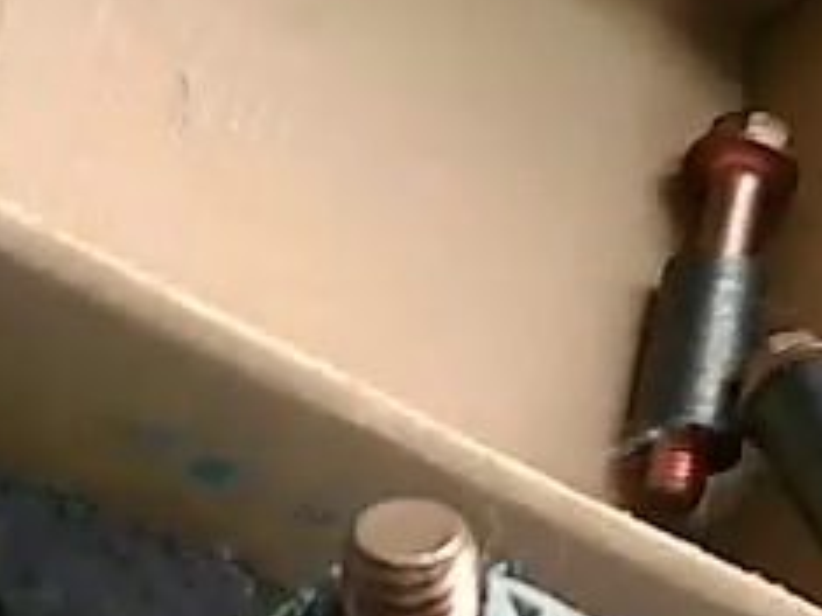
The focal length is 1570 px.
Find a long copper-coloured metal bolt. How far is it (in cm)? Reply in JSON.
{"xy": [736, 173], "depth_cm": 27.3}
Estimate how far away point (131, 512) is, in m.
0.191
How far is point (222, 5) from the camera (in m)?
0.228
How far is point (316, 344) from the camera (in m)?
0.219
